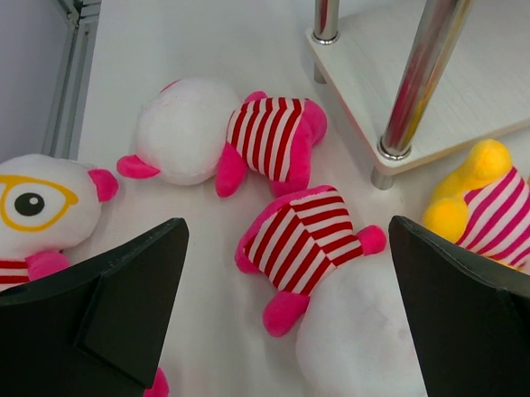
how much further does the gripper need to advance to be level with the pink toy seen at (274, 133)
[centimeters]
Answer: 15.5 cm.
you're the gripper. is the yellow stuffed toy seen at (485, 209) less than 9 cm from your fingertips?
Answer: No
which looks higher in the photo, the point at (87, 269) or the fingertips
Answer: The fingertips are higher in the photo.
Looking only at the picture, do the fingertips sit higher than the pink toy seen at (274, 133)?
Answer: No.
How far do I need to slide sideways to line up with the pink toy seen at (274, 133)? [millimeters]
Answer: 11 mm left or so.
